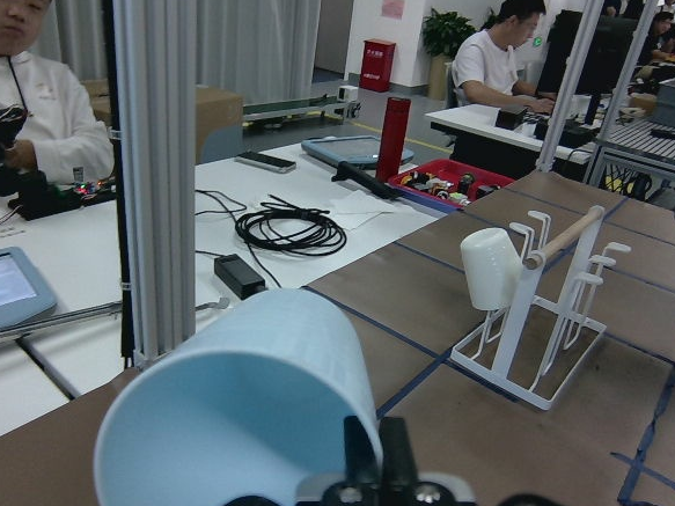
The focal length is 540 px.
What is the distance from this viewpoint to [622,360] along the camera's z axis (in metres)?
0.743

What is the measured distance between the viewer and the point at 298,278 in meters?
1.044

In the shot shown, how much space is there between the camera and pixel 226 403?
0.199 metres

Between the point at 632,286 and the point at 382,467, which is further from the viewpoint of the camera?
the point at 632,286

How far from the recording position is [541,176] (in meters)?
1.673

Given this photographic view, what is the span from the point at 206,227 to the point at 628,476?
971mm

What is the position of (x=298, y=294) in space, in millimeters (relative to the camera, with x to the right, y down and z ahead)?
(-15, 16, 201)

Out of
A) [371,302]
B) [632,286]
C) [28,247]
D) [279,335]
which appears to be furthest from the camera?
[28,247]

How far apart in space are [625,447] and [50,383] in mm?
697

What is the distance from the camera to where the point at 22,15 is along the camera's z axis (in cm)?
117.0

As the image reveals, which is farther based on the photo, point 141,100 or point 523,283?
point 523,283

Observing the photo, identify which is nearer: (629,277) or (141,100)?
(141,100)

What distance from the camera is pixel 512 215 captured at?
1.300 metres

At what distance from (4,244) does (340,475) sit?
3.790 ft

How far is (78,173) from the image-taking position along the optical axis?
126.7cm

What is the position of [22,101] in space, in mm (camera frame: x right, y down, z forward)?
(-727, -351, 1242)

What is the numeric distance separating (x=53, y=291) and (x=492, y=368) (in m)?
0.736

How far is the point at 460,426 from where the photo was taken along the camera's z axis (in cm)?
59.0

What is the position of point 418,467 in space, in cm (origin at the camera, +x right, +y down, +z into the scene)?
(8.1, 21.3, 53.1)

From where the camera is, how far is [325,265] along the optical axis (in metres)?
1.109

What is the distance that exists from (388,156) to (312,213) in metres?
0.359

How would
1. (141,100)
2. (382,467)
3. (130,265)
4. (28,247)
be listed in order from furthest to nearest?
(28,247) → (130,265) → (141,100) → (382,467)
